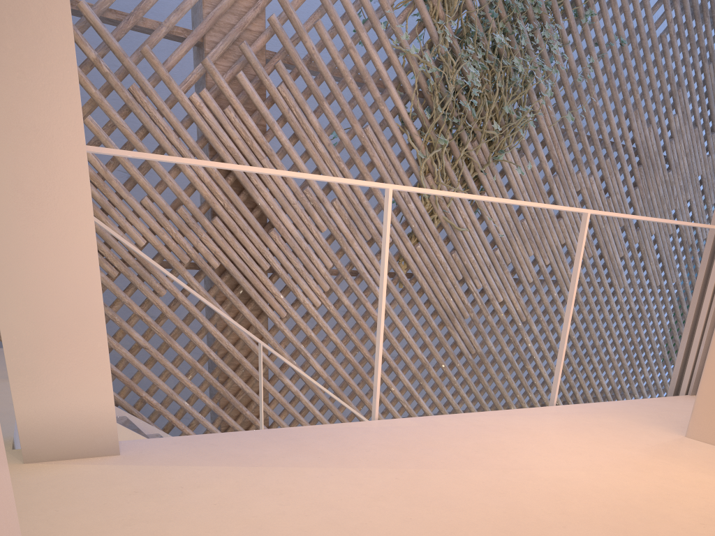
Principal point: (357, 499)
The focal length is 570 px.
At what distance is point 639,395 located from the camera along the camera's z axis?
4.47m

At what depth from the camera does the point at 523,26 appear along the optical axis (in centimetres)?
271

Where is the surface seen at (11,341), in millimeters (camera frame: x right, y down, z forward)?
(-530, -241, 880)

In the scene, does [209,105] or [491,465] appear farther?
[209,105]

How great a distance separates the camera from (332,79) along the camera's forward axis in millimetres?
2329

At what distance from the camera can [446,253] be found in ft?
9.62

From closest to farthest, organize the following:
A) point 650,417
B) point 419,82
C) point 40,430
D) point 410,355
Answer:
point 40,430 < point 650,417 < point 419,82 < point 410,355

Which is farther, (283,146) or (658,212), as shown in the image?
(658,212)

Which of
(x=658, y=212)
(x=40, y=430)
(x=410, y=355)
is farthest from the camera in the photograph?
(x=410, y=355)

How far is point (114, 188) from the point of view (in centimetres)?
205

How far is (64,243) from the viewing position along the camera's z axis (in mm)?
865

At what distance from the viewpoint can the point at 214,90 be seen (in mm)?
2163

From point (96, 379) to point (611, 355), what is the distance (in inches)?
151

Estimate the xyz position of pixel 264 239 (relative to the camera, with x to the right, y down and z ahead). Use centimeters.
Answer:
(-39, -109, 240)

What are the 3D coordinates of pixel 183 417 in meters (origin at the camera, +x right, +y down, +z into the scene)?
(-1.22, -0.57, 4.02)

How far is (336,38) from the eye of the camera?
11.9 ft

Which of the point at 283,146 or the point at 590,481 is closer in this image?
the point at 590,481

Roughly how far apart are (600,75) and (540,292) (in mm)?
1123

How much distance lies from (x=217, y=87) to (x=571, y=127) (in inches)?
78.0

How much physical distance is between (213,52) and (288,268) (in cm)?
78

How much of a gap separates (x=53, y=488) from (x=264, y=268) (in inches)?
73.1

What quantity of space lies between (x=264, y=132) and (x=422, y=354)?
1260 millimetres

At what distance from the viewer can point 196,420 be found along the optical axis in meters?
2.56
